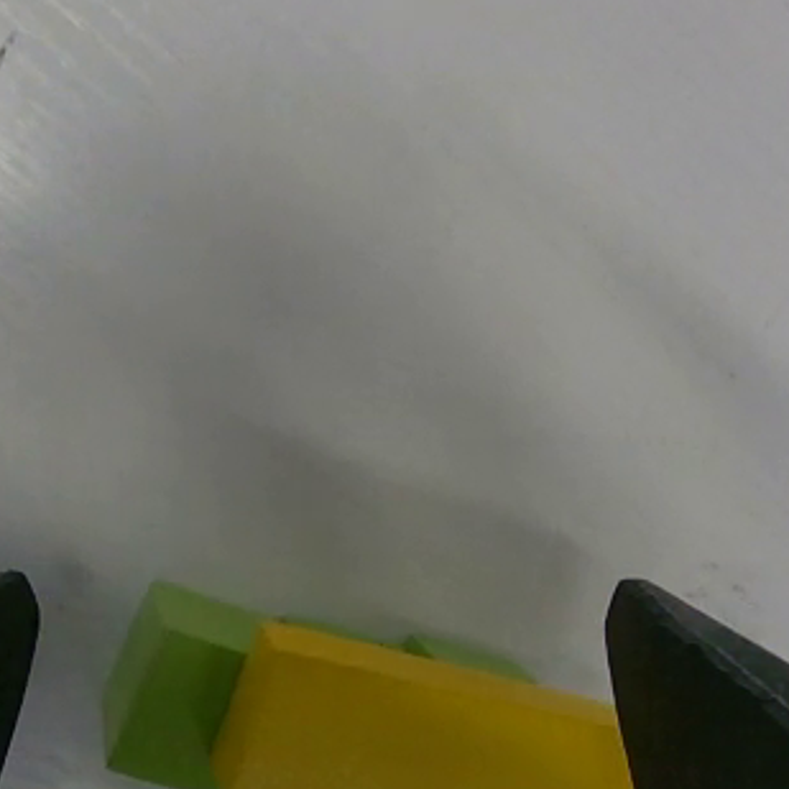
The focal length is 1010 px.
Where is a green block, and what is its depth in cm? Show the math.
Location: (169, 685)
Endpoints: (152, 781), (196, 594)
Span in pixels = √((196 - 152)² + (781 - 594)²) = 192 px
Actual span ≈ 3.2 cm
Depth = focal length · actual span / span in pixels = 1010 · 3.2 / 192 = 16.8 cm
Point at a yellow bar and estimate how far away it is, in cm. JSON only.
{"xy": [340, 728], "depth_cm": 15.3}
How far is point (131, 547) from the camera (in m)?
0.174
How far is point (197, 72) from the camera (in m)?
0.161
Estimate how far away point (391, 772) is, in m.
0.156
